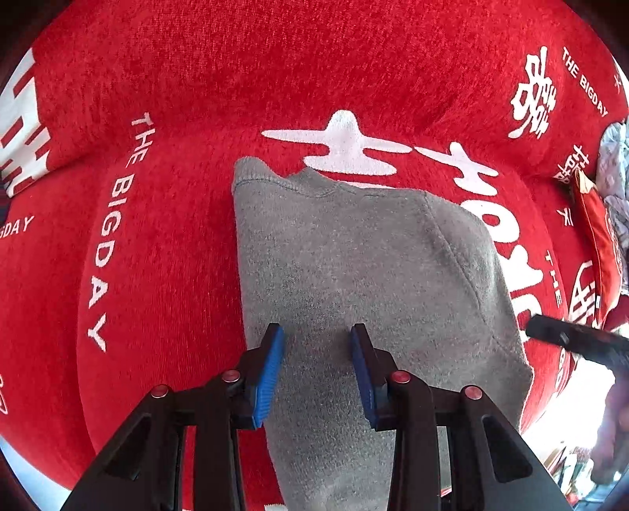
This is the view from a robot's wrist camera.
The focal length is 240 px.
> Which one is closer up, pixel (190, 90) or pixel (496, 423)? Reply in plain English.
Pixel (496, 423) is nearer.
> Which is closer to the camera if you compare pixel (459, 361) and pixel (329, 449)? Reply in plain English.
I'd say pixel (329, 449).
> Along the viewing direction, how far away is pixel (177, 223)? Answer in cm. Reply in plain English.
18.6 cm, roughly.
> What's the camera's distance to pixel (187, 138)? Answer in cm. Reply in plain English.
Estimated at 22.4 cm.
